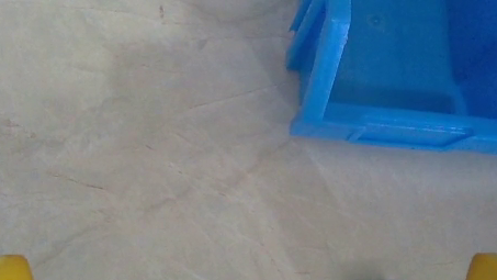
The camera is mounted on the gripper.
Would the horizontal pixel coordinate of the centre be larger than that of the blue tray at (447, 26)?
no
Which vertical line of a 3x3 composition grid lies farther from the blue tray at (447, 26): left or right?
left
